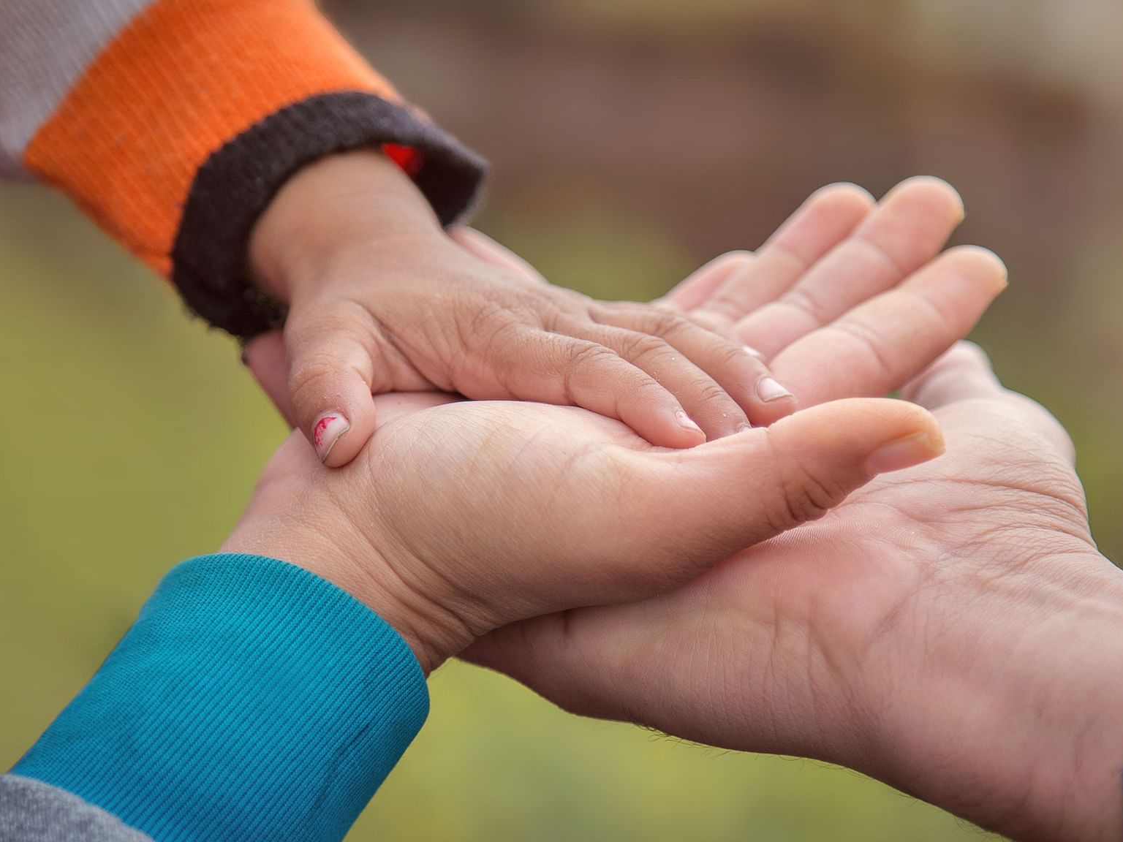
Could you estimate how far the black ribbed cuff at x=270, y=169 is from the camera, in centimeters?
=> 28.7
